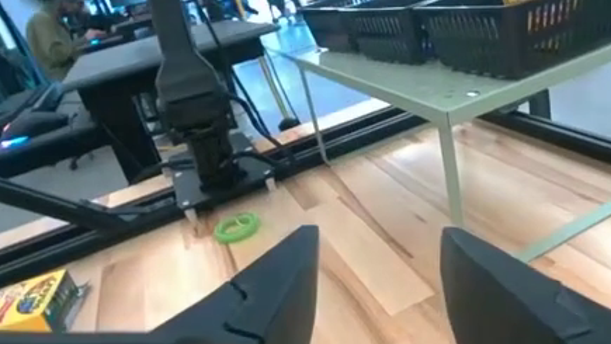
Compare the depth of the stand located at x=458, y=103 and the point at x=2, y=82; which is closer to the camera? Answer in a sentence. -> The stand located at x=458, y=103 is nearer.
I need the actual distance from the point at x=485, y=20 to the stand located at x=458, y=103, not the on-screen one. Report lengths in cm. Round it. Answer in a sentence. -> I get 6 centimeters.
Estimate depth: the point at x=502, y=275. Report lengths in cm. Round it. Answer in a sentence. -> It's 7 centimeters away.
Let me know the depth of the point at x=135, y=82. Report lengths in cm. Round it. Tell me briefly. -> Depth: 97 centimeters.
Tell me how far into the scene the point at x=332, y=169 sits, measured from the camera. Report lengths in cm. Round it. Answer in a sentence. -> Its depth is about 61 centimeters.
How far is the point at x=124, y=62 to the point at x=332, y=169 (cm)? Round it. Tell me briefly. -> Roughly 63 centimeters.
